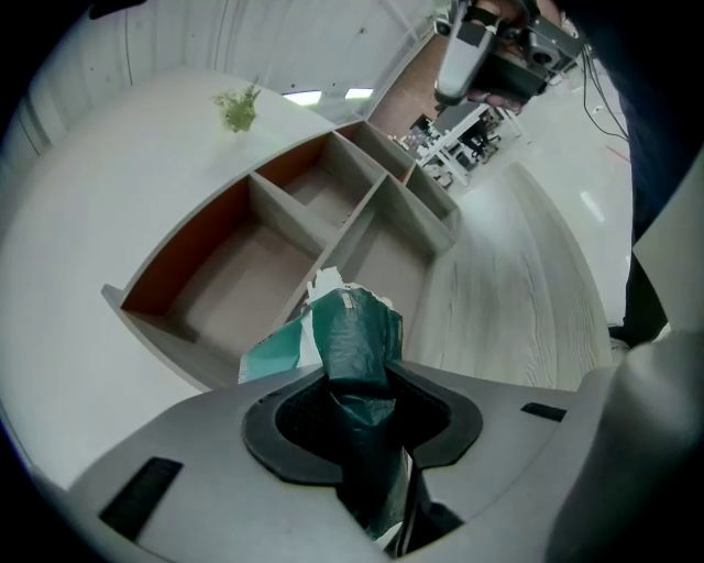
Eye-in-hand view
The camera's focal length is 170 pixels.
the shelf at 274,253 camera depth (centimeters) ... 36.0
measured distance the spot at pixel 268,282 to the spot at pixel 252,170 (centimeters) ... 22.6
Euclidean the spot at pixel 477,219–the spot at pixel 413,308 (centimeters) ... 39.1
